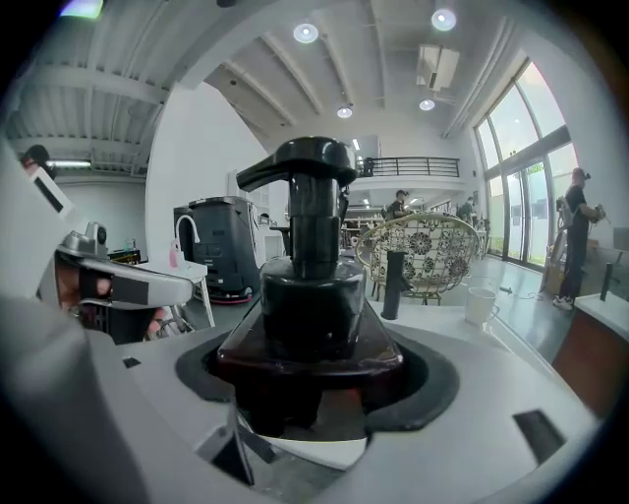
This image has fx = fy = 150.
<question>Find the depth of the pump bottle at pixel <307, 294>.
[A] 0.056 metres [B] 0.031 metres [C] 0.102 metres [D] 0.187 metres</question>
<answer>[A]</answer>
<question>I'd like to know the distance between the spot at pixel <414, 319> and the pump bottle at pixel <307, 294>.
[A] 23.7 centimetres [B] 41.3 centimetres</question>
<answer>[B]</answer>
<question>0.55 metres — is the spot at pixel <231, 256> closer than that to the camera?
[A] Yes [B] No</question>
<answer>[B]</answer>
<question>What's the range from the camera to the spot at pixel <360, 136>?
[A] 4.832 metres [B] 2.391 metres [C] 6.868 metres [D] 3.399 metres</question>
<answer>[A]</answer>
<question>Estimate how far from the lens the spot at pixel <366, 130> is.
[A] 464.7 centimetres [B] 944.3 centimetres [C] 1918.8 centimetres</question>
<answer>[A]</answer>
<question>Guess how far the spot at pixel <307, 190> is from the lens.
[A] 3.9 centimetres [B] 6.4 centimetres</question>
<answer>[B]</answer>
